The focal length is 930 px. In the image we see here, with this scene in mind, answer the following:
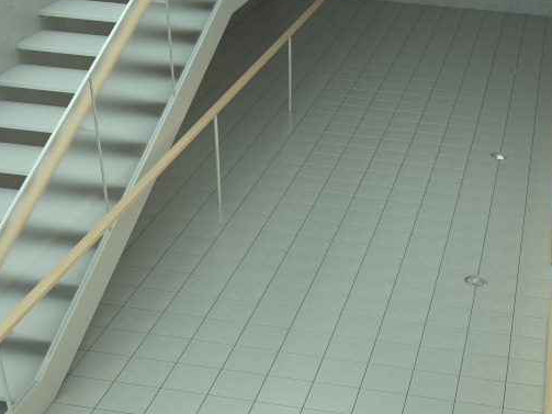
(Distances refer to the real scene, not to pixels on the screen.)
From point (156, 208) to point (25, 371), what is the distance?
130 inches

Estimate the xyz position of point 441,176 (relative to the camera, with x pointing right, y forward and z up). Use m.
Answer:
(1.66, 9.69, 0.30)

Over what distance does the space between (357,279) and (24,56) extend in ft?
11.6

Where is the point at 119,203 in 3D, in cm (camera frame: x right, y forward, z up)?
(-107, 680, 0)

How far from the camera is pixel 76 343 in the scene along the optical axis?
638 centimetres

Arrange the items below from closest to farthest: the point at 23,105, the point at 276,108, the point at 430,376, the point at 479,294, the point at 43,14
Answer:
the point at 430,376 → the point at 479,294 → the point at 23,105 → the point at 43,14 → the point at 276,108

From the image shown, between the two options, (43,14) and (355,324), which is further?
(43,14)

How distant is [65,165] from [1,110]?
225 centimetres

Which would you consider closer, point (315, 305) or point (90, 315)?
point (90, 315)

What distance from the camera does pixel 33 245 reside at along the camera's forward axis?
5826 mm

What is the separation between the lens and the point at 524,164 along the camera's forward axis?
10023 millimetres

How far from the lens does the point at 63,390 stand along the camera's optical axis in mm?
6201

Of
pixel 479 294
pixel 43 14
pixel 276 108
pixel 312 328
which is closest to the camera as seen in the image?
pixel 312 328

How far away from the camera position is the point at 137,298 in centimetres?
736

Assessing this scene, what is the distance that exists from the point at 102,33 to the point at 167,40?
2824 mm

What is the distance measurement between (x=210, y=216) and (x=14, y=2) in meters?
2.29

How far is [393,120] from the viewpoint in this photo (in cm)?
1121

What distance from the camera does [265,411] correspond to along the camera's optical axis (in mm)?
5960

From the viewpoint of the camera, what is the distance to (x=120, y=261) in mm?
7917

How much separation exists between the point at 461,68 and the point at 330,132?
314cm

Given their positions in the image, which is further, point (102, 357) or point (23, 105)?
point (23, 105)

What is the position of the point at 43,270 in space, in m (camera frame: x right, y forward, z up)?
(-1.41, 5.95, -0.40)

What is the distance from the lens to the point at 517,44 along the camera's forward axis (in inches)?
563
